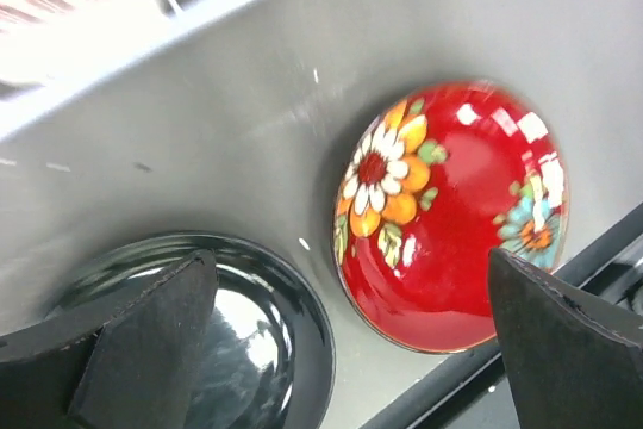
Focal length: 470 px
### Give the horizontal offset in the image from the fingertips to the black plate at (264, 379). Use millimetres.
44 mm left

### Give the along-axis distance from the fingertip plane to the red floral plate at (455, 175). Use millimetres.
approx. 108 mm

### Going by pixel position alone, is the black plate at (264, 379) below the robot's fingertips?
yes

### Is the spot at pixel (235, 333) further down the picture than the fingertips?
yes

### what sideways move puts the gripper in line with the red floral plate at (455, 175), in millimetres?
62 mm right

